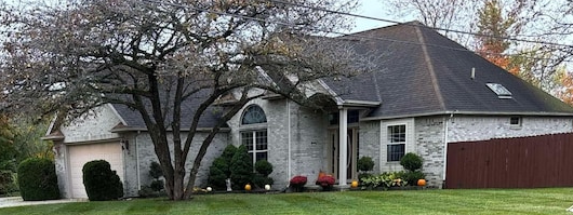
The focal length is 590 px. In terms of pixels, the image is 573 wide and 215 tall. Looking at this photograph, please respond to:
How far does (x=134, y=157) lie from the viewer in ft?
61.3

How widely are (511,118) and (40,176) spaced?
15451 mm

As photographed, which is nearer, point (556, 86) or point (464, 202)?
point (464, 202)

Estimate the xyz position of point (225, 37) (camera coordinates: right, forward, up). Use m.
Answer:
(-1.21, 11.63, 1.39)

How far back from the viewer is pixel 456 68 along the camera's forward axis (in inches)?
709

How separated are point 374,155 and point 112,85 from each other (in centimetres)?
834

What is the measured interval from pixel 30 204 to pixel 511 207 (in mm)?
13241

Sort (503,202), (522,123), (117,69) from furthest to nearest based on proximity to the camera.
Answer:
(522,123)
(117,69)
(503,202)

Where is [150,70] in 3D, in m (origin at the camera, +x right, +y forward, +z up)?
(-2.89, 12.51, 0.78)

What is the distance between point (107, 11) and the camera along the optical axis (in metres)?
10.9

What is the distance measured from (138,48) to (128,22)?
1.20 metres

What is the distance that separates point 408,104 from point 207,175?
7.45 m

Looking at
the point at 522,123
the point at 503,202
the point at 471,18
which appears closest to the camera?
the point at 503,202

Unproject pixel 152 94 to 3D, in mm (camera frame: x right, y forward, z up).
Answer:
(-3023, 13299, 294)

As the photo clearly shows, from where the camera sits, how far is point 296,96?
14562mm

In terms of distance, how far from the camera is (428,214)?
9056mm

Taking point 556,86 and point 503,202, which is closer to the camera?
point 503,202

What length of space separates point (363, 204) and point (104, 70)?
5974 mm

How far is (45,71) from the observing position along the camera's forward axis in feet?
34.6

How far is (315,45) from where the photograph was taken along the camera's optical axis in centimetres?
1211

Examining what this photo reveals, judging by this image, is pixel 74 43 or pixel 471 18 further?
pixel 471 18

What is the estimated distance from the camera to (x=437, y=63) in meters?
18.0

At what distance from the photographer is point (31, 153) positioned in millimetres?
28557
